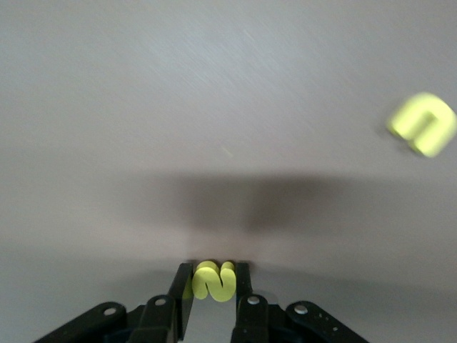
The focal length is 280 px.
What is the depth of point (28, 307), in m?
0.177
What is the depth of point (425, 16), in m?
0.134
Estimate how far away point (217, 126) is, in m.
0.150
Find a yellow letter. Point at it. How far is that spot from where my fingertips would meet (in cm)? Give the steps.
Where the fingertips would meet: pixel (213, 279), depth ≈ 16.4 cm
Yellow letter: pixel (205, 276), depth ≈ 15.1 cm
Ahead = object depth − fingertip depth = 15.1 − 16.4 = -1.3 cm
Right of the fingertips ≈ -0.4 cm
Down from the fingertips ≈ -0.6 cm
Straight-line distance = √(ahead² + right² + down²) = √((-1.3)² + (-0.4)² + (-0.6)²) = 1.5 cm
